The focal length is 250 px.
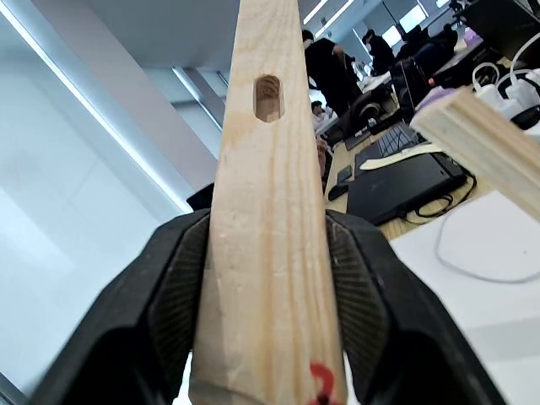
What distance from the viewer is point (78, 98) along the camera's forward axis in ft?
4.662

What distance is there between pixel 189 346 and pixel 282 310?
27mm

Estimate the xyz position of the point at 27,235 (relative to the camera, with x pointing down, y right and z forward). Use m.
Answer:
(0.110, -0.962, 1.018)

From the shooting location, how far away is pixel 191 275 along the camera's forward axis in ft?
0.233

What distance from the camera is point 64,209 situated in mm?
1181

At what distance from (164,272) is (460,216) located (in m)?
0.519

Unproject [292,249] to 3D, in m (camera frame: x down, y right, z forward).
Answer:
(0.013, 0.007, 0.079)

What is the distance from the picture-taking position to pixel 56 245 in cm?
108.1

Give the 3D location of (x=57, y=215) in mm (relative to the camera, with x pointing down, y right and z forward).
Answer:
(32, -940, 1146)

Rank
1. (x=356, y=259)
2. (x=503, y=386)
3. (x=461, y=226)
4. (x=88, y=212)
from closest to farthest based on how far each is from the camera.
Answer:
(x=356, y=259)
(x=503, y=386)
(x=461, y=226)
(x=88, y=212)

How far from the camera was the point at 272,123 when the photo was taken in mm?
103

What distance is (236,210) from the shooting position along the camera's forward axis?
0.087 metres

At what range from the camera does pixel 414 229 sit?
50.7cm

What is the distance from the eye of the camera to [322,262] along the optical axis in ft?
0.250

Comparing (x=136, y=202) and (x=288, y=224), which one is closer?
(x=288, y=224)

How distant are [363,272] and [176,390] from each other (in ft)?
0.179

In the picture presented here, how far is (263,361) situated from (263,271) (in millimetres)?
23

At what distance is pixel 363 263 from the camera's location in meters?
0.062

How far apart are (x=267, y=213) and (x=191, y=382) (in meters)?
0.052

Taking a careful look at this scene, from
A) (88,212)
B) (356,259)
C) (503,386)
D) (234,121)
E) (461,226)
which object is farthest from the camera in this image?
(88,212)

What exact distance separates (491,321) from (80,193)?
5.105ft

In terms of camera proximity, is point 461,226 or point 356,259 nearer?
point 356,259
